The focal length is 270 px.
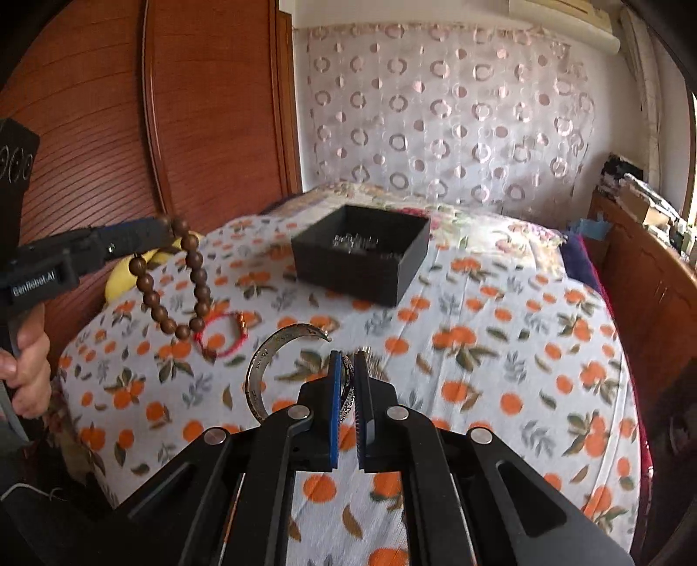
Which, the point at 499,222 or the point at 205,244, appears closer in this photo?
the point at 205,244

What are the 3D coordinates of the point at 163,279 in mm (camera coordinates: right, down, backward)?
(-286, -22, -349)

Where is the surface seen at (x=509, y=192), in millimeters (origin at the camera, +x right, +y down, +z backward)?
(1227, -759, -1648)

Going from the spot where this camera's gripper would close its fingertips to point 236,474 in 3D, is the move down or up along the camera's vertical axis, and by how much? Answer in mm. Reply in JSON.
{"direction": "down", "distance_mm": 18}

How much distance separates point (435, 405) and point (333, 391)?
13.1 cm

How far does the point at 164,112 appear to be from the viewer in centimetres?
60.4

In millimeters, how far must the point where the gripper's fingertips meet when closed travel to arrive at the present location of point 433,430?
65

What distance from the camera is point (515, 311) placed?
26.0cm

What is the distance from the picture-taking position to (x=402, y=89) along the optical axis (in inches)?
60.54

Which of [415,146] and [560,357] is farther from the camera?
[415,146]

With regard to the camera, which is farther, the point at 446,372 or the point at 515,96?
the point at 515,96

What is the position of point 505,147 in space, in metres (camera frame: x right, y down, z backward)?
(1.148, -1.050, -1.475)

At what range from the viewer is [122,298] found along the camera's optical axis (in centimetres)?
31.4

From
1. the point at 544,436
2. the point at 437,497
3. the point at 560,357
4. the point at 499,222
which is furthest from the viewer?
the point at 499,222

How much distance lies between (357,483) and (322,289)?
212 mm

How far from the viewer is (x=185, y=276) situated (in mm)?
352

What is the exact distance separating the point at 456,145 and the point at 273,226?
1790 millimetres

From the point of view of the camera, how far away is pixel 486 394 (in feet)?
0.613

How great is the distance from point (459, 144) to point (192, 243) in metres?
2.033

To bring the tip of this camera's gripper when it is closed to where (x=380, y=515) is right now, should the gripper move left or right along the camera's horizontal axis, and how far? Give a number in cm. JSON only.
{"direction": "right", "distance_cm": 2.0}

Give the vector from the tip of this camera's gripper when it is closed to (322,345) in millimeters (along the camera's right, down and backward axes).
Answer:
(-23, 11, -113)

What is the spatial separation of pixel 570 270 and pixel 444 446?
1.154 meters

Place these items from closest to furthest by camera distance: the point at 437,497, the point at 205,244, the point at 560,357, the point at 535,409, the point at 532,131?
the point at 437,497
the point at 535,409
the point at 560,357
the point at 205,244
the point at 532,131

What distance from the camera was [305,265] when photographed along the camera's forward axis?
30.3 cm

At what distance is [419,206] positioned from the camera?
1.259 metres

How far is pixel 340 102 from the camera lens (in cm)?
177.6

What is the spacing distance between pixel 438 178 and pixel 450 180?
9.3cm
